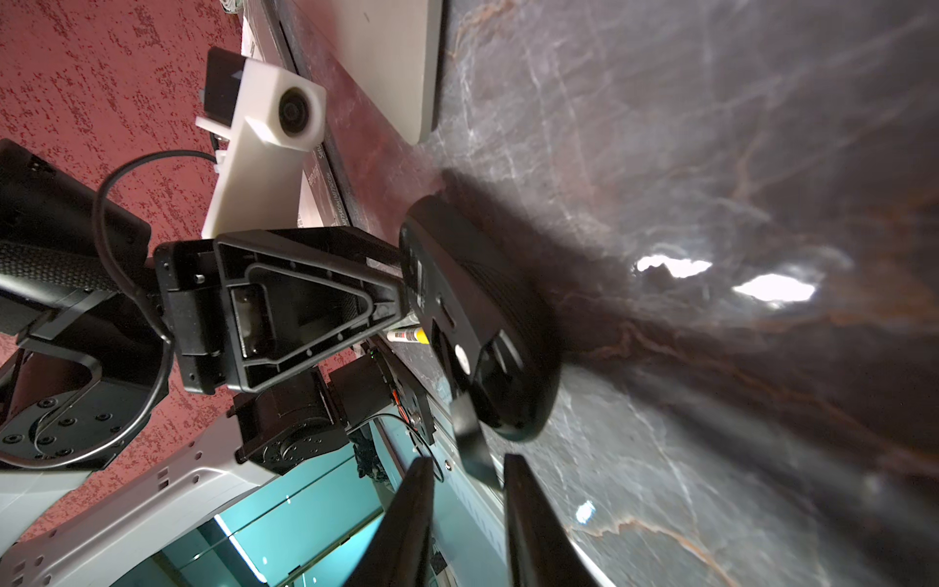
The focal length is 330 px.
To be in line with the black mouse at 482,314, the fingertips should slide 0.5 centimeters to the right.
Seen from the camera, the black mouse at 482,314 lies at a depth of 9.8 centimeters.
